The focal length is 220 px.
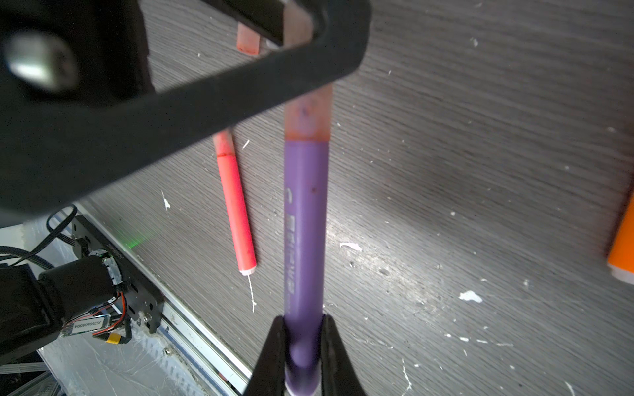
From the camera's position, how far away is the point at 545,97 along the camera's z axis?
0.10 meters

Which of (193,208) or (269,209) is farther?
(193,208)

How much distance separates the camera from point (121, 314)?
0.992 feet

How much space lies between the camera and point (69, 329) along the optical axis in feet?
0.89

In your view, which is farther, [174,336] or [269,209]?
[174,336]

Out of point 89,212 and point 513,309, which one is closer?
point 513,309

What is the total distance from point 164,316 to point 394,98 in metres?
0.35

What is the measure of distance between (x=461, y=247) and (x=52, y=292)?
0.40 meters

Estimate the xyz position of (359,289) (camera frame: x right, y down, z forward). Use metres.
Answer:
(0.041, 0.063, 0.165)

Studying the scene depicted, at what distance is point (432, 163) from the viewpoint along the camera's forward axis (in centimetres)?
12.9

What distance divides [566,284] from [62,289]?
441 mm

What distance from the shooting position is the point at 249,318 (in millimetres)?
222

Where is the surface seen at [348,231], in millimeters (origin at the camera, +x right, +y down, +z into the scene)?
(32, 21, 159)

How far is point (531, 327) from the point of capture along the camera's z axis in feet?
0.41

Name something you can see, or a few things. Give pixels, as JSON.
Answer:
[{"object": "purple pen", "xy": [304, 223]}]

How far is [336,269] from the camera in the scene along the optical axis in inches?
6.68

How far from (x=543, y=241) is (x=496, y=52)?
0.304ft

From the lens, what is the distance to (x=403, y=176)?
0.14 metres
